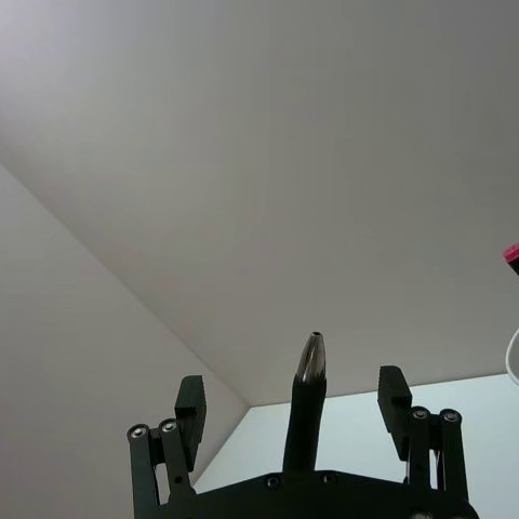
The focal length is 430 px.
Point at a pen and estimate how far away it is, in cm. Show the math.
Location: (306, 403)
Edge pixels: (291, 401), (323, 405)
Size in the image = sqrt((323 - 291)**2 + (405 - 401)**2) = 32 px
Actual size ~ 1.2 cm
Distance = focal length * actual size / size in the image = 430 * 1.2 / 32 = 16.1 cm
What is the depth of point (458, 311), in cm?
42.6
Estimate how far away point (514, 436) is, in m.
0.373
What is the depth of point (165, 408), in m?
0.797
